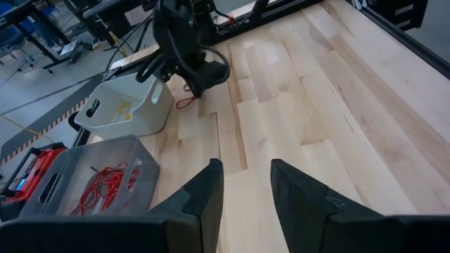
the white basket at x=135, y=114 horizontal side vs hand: left
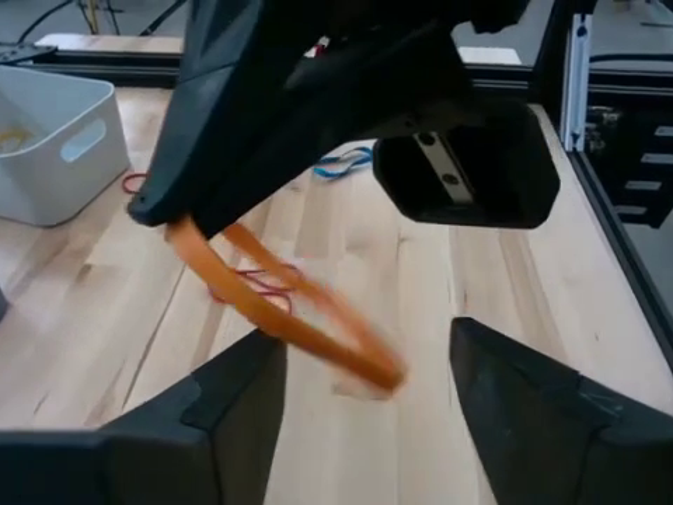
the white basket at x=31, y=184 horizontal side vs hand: left
